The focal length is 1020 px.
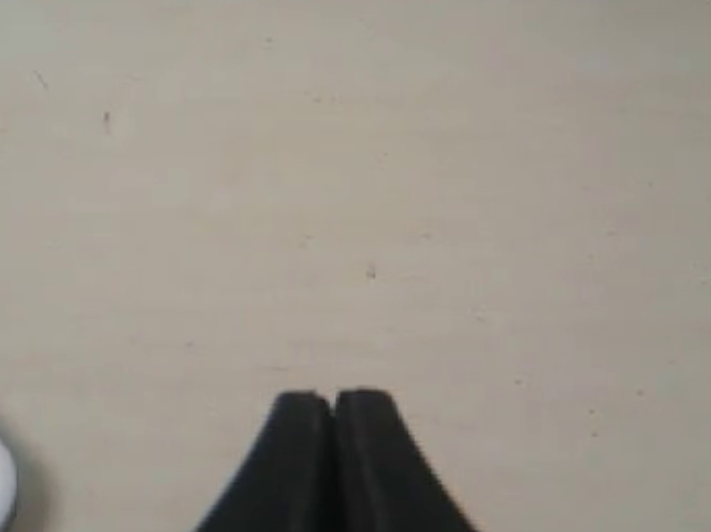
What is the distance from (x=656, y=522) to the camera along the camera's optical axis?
0.320 metres

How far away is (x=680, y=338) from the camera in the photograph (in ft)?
1.262

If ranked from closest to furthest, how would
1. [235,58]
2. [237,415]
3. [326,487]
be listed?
[326,487] < [237,415] < [235,58]

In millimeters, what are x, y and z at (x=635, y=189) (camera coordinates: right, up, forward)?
(126, 35, 462)

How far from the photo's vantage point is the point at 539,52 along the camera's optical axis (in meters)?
0.571

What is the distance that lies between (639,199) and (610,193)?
0.50 inches

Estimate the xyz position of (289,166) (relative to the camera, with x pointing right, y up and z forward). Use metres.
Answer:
(-0.031, 0.047, 0.477)

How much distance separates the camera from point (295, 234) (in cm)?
43.3

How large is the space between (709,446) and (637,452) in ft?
0.080

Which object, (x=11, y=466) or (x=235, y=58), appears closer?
(x=11, y=466)

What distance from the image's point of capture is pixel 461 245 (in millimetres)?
428

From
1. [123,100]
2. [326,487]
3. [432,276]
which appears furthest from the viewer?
[123,100]

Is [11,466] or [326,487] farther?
[11,466]

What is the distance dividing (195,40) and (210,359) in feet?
0.878

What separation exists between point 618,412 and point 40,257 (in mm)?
235

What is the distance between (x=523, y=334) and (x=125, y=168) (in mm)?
205

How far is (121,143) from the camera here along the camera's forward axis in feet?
1.608

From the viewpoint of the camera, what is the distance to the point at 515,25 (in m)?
0.598

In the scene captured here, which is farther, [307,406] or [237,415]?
[237,415]

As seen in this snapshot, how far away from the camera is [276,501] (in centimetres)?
9.1

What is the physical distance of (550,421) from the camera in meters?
0.351

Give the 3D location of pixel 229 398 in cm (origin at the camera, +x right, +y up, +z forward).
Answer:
(-4.4, -4.6, 35.9)

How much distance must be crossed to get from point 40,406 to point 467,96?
279 millimetres
